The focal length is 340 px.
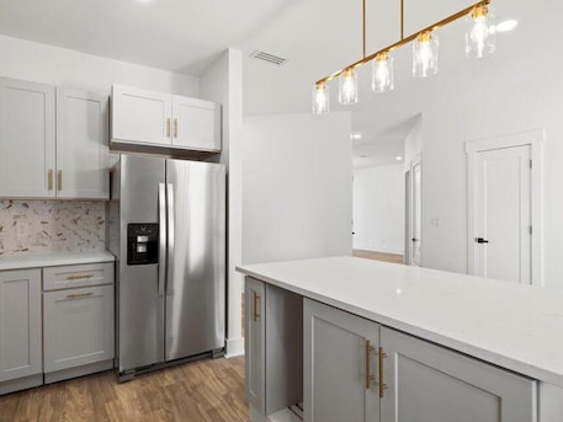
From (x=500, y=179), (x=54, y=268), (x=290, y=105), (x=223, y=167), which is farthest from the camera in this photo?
(x=290, y=105)

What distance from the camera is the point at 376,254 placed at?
392 inches

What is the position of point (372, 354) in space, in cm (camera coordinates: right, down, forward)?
(32, 51, 122)

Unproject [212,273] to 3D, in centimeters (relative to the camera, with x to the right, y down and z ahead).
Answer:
(-59, 53, 295)

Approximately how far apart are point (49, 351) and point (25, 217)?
3.78 ft

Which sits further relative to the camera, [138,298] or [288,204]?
[288,204]

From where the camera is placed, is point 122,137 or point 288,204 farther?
point 288,204

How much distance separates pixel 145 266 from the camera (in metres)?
2.66

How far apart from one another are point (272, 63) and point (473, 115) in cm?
268

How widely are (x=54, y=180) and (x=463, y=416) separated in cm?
303

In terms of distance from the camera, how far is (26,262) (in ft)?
8.14

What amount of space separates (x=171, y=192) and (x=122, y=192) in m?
0.35

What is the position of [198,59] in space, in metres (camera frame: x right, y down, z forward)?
(-0.78, -1.44, 3.24)

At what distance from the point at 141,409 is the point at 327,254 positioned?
2634 mm

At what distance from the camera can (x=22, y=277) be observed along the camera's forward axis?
7.86ft

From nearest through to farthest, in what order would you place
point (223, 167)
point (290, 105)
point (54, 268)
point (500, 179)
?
point (54, 268)
point (223, 167)
point (500, 179)
point (290, 105)

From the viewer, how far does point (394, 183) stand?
967 cm

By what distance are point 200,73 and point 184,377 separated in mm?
2850

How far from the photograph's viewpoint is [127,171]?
8.44 ft

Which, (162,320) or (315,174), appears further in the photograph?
(315,174)

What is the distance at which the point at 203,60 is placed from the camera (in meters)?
3.26

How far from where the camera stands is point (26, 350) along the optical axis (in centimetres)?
241

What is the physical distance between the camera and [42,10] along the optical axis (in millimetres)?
2443
